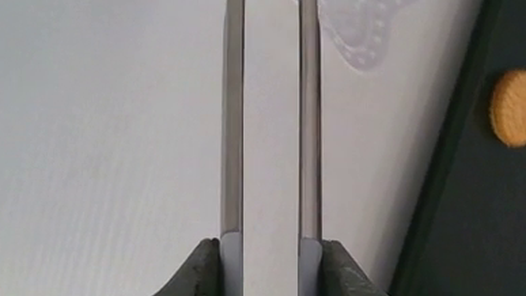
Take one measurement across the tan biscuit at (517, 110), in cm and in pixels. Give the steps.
True size ~ 4.9 cm
Opposite edges: (517, 69), (517, 145)
Size in pixels = 145 - 69 = 76 px
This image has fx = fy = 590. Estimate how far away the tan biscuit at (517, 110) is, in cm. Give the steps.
Depth = focal length * true size / size in pixels = 590 * 4.9 / 76 = 38.0 cm
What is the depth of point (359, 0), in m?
0.287
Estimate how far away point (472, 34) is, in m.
0.353
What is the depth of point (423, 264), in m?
0.360
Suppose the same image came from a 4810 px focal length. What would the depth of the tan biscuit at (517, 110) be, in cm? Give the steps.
Depth = focal length * true size / size in pixels = 4810 * 4.9 / 76 = 310.1 cm
